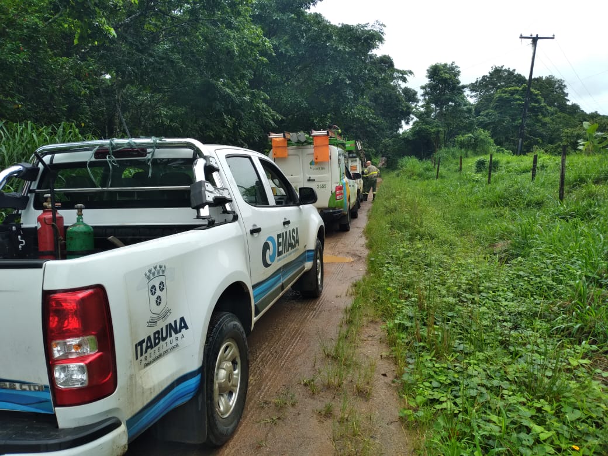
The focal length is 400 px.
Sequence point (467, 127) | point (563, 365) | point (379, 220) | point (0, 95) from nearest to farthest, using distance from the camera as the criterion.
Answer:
1. point (563, 365)
2. point (0, 95)
3. point (379, 220)
4. point (467, 127)

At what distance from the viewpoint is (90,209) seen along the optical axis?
311 cm

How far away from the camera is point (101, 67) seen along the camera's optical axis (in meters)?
9.10

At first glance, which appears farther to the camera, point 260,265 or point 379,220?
point 379,220

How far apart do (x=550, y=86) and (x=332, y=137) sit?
5269 cm

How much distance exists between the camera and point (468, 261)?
5758 millimetres

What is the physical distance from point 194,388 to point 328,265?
17.2ft

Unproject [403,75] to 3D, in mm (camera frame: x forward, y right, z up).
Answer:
(38531, 9463, 14544)

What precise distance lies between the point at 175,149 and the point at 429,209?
913cm

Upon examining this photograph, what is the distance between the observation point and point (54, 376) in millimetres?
1556

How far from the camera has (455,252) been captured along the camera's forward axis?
6516 mm

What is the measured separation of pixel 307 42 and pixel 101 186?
15.4 meters

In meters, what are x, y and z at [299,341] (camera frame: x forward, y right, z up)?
(4.10, -0.04, -1.15)

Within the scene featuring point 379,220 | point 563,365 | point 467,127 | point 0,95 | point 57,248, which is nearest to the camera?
point 57,248

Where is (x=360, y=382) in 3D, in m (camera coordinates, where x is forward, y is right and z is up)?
(3.22, 0.45, -1.23)

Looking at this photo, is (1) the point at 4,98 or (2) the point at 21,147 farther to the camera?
(1) the point at 4,98

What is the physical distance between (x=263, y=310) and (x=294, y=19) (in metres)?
15.8

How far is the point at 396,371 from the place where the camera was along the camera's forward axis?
3412mm

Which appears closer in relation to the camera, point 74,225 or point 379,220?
point 74,225

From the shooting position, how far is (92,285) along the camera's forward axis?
5.04 ft

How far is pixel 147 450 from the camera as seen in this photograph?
2506 mm

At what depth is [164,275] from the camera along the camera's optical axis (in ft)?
6.30

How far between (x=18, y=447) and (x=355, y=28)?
2089 cm
